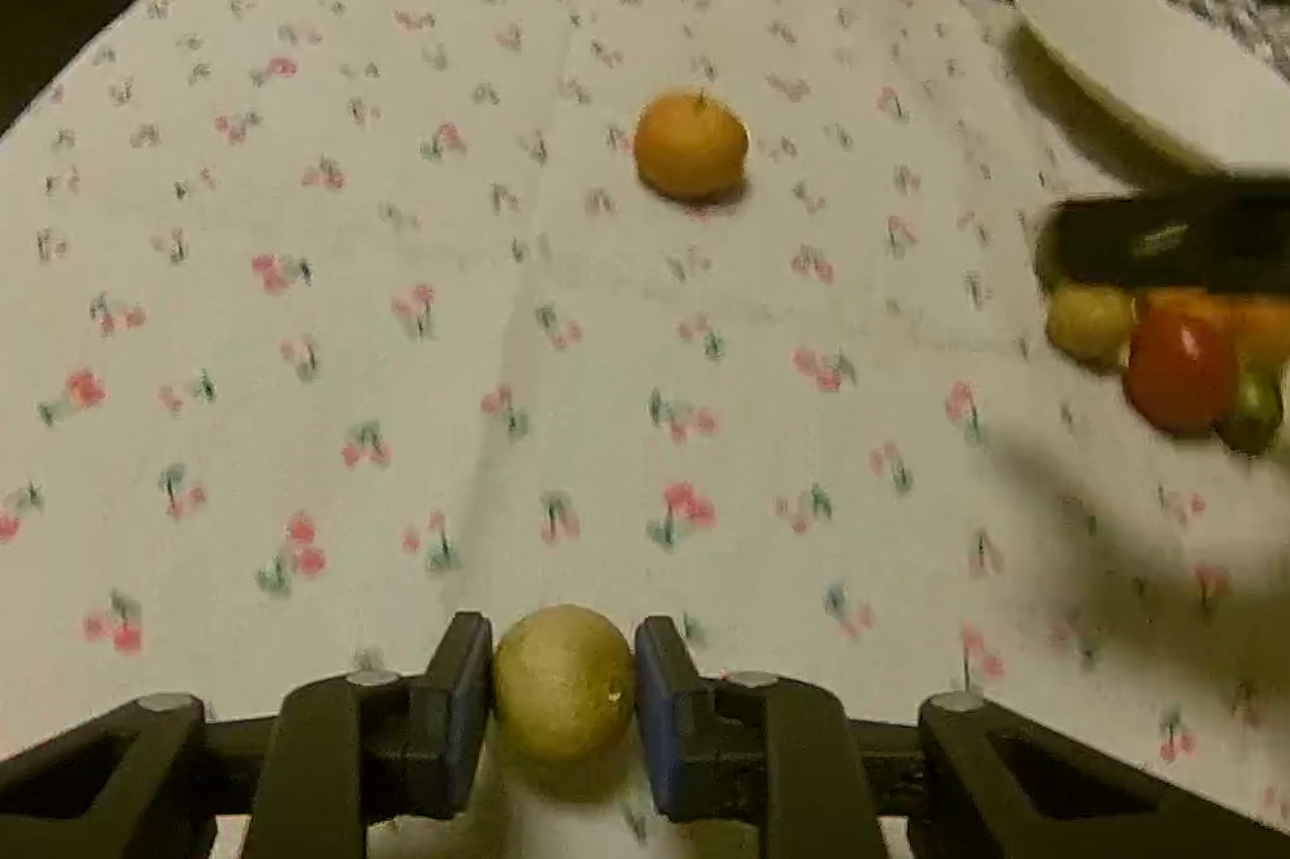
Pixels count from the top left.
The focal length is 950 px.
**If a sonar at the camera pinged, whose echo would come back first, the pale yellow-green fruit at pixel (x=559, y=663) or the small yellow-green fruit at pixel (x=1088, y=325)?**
the pale yellow-green fruit

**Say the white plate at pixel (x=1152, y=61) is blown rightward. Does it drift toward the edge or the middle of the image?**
the edge

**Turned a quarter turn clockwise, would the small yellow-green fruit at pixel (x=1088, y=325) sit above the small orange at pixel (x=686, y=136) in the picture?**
no

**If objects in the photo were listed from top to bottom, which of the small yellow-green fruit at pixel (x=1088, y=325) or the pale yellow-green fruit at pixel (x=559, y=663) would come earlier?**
the small yellow-green fruit

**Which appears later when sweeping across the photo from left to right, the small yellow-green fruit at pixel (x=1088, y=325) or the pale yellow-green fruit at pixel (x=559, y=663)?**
the small yellow-green fruit

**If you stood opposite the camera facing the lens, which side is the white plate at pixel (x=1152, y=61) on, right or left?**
left

